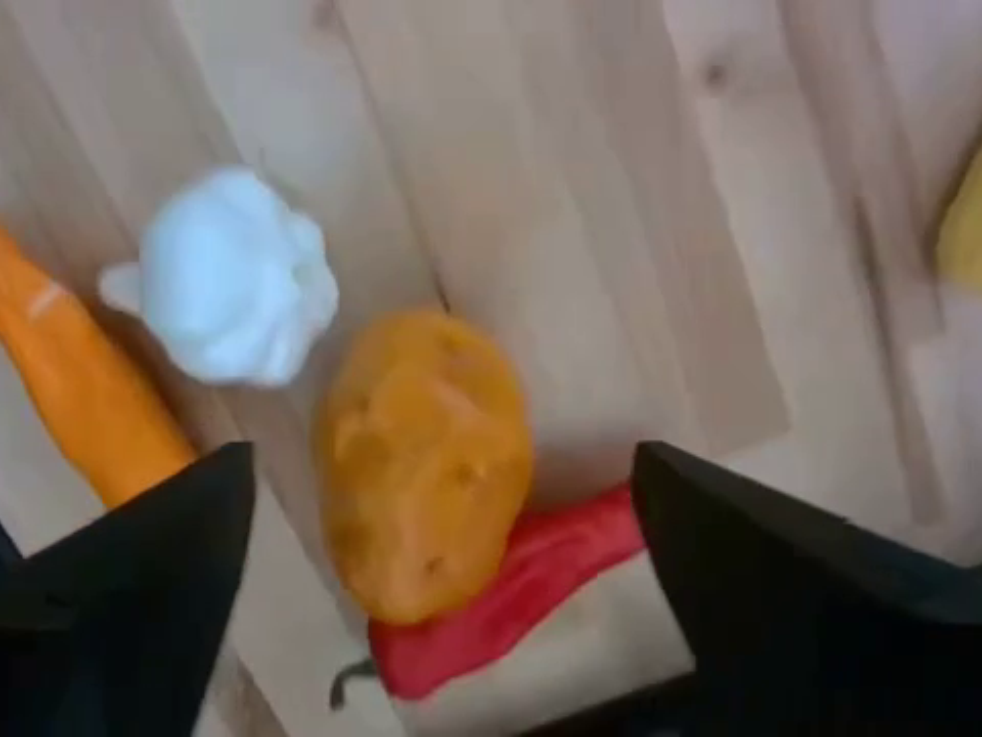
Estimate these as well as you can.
Operator: Seen from the camera, would moving leftward make the gripper's sideways miss of the orange carrot at (54, 351) worse?
Robot: no
Operator: If the gripper were lined up over the potato at (422, 461) but meant to reach the orange carrot at (54, 351), which way should it shift in the image, right or left?
Robot: left
